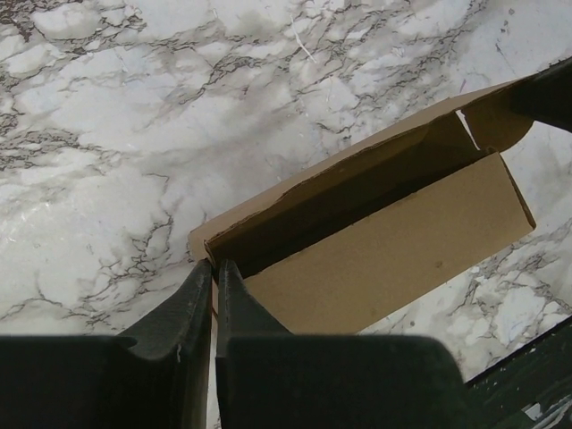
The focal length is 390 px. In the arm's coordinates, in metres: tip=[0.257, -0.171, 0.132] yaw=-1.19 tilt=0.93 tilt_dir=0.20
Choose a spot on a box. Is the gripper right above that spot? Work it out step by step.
Box: at (365, 230)
Where the gripper would land: (181, 253)
Error right in the picture ~ 0.077 m
Error up in the picture ~ 0.014 m
Picture right, in the arm's axes = (cos(yaw), sin(yaw)) = (cos(-1.19), sin(-1.19)) = (0.372, -0.928)
Picture up, in the arm's axes = (-sin(yaw), cos(yaw)) = (0.928, 0.372)
Move = error right * picture right + error up * picture up = 0.077 * (0.372, -0.928) + 0.014 * (0.928, 0.372) = (0.042, -0.066) m
New position = tip + move = (0.257, -0.171) + (0.042, -0.066) = (0.299, -0.237) m
Distance to move = sqrt(0.042**2 + (-0.066)**2) = 0.078 m
Lined up (within 0.02 m)? 0.078 >= 0.02, so no
